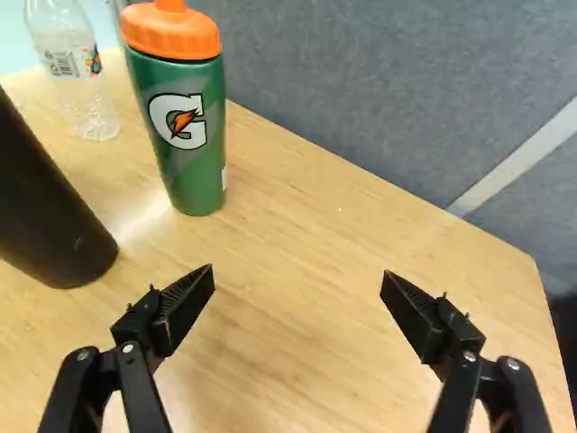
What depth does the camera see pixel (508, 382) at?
about 9.1 cm
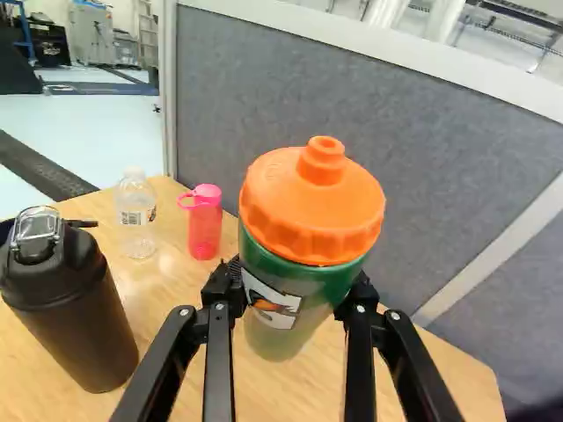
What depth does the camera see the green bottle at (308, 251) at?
about 7.5 cm
